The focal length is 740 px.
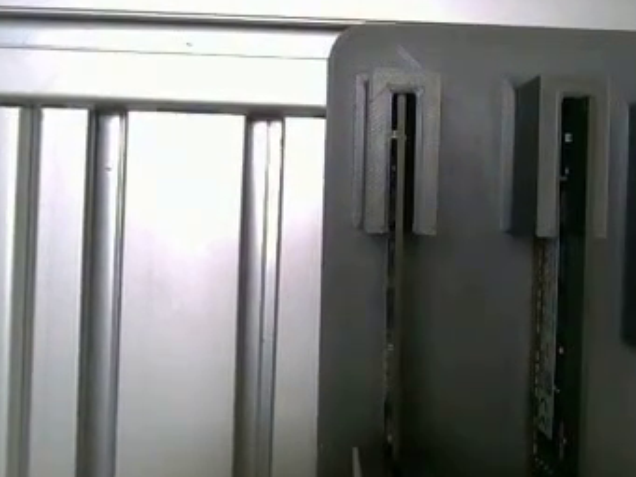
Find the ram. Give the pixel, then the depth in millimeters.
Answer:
[396, 327], 169 millimeters

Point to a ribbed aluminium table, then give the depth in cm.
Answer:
[19, 345], 19.1 cm

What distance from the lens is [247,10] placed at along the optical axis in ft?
0.596

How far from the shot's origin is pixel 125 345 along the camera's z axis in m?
0.190

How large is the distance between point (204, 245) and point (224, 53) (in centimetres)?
4.9

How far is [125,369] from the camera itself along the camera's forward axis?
0.623ft

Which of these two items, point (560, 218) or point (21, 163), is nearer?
point (560, 218)

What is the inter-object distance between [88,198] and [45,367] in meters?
0.044

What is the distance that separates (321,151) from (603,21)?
7.7 centimetres

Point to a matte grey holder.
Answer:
(467, 364)

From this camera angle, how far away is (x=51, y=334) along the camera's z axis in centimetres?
19.0

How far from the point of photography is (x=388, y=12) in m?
0.179

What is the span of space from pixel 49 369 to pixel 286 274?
0.065 metres

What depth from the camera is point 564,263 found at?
0.161 meters

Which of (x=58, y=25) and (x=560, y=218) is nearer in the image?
(x=560, y=218)

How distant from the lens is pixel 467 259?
0.176m

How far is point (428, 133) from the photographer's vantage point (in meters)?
0.154

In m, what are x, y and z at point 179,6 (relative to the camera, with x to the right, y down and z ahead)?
(-0.035, -0.059, 0.182)

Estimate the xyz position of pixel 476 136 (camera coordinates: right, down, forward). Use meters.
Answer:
(0.038, -0.024, 0.174)
